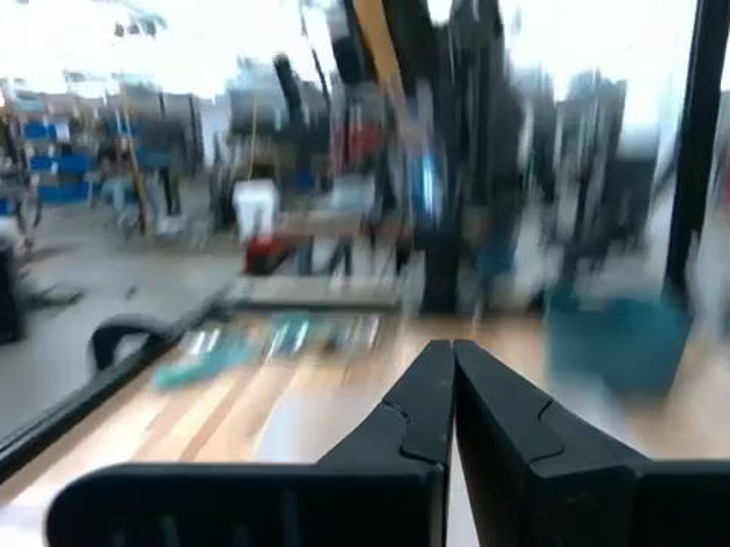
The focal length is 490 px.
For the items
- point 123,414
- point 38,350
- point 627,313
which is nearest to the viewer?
point 123,414

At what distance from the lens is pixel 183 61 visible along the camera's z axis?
16.342ft

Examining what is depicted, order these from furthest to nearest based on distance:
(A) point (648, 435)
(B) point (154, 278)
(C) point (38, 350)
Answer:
1. (B) point (154, 278)
2. (C) point (38, 350)
3. (A) point (648, 435)

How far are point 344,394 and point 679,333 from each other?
0.360 metres

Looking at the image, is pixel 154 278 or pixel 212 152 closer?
pixel 154 278

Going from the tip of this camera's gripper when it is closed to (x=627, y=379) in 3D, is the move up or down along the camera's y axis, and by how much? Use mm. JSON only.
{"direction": "down", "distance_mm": 88}

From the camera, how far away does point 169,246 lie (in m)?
5.558

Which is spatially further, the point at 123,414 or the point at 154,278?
the point at 154,278

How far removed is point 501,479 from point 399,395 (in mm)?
19

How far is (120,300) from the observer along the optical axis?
3916 millimetres

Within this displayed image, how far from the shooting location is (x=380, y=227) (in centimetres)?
180.7

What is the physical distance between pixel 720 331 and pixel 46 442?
789 mm

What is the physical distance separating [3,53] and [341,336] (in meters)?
5.441

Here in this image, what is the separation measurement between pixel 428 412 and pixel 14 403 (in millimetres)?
2938

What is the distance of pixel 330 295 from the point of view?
851 millimetres

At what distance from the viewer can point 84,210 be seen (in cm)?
532.6

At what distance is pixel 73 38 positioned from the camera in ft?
15.801

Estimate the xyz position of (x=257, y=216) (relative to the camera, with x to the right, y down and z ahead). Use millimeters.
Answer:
(-1069, -575, 5097)

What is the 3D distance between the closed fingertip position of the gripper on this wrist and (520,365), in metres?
0.520

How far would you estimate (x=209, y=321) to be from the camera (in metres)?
0.773

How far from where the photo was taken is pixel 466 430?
0.086m

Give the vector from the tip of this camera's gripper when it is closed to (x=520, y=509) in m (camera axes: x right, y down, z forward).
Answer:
(0.000, 0.010, -0.047)

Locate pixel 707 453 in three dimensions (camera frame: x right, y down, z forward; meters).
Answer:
(0.300, 0.158, 0.401)

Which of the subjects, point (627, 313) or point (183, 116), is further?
point (183, 116)

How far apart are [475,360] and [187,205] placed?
563.1cm

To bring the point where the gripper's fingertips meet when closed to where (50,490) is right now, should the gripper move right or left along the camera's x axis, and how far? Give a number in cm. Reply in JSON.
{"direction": "left", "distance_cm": 27.2}

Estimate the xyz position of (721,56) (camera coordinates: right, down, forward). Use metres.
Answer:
(0.474, -0.289, 0.611)
